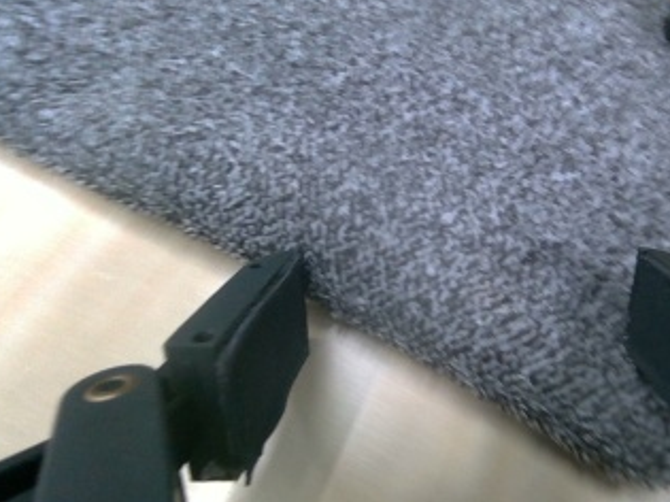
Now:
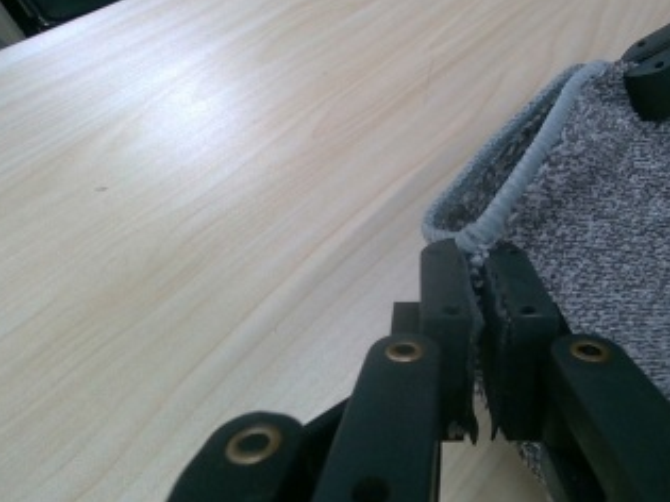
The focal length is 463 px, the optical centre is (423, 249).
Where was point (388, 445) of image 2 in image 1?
on the gripper
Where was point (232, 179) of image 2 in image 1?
out of view
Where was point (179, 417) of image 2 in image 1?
out of view
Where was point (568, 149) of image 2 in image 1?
out of view
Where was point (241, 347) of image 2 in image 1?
out of view
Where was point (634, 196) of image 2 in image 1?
out of view
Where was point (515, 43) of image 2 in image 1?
out of view
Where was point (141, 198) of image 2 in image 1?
out of view
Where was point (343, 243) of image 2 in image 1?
out of view
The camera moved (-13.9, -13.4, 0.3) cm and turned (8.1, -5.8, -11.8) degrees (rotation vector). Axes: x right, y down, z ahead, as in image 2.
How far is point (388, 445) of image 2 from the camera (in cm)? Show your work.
Match in image 1: it moves with the camera, so can't triangulate
Depth ≈ 5.3 cm
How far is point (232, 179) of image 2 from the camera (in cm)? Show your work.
Match in image 1: out of view, so can't triangulate
Depth ≈ 21.5 cm
